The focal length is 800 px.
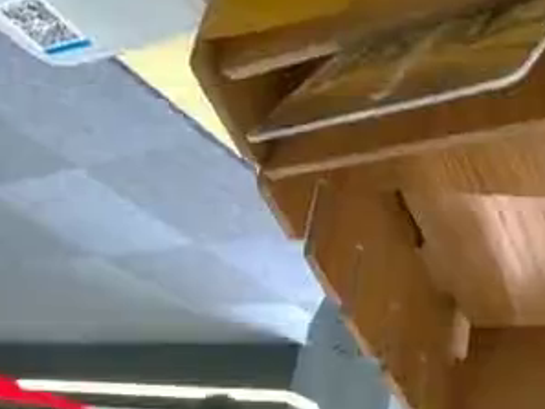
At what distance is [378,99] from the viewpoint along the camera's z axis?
14.7cm

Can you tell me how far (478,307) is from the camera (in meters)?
0.299

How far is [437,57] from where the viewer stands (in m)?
0.154

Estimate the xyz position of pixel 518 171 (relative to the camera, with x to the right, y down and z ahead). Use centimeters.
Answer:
(7.0, -0.9, 22.1)

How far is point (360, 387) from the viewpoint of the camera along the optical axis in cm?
126.5

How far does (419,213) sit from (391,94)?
0.141 meters

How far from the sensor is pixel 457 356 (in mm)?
301

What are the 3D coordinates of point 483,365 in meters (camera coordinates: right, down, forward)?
(0.080, 0.061, 0.293)

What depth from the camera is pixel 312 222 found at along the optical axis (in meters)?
0.252

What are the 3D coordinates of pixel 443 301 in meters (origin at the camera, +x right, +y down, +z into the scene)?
(0.066, 0.038, 0.302)

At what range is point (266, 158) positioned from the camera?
0.225m

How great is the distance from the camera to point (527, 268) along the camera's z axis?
10.78 inches

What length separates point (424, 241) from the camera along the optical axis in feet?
0.951
